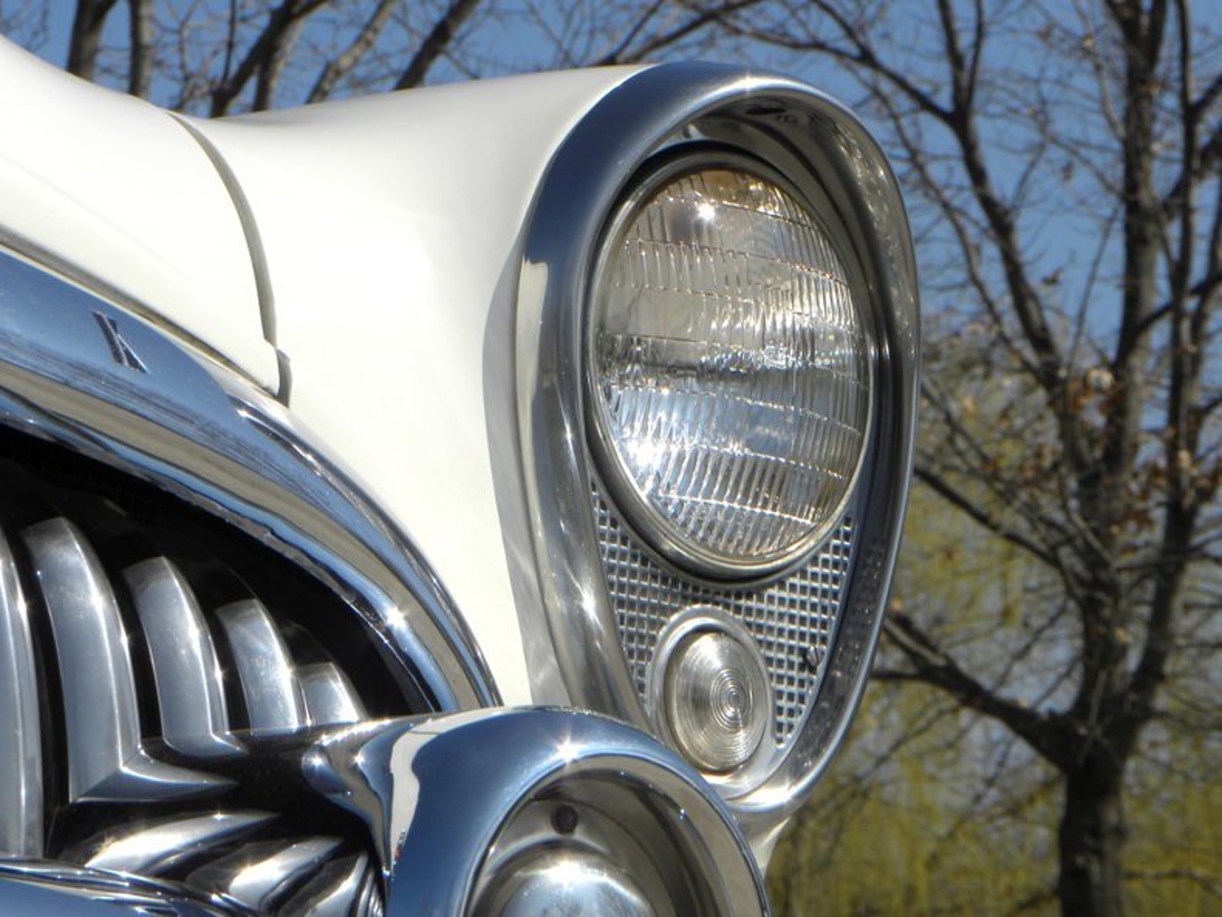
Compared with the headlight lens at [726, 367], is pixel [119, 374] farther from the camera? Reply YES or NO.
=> NO
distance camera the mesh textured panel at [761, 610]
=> 121 cm
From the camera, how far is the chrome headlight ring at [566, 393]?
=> 114 cm
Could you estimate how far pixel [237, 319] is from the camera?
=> 106 cm
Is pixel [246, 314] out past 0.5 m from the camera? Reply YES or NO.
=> YES
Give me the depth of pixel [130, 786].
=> 96 cm
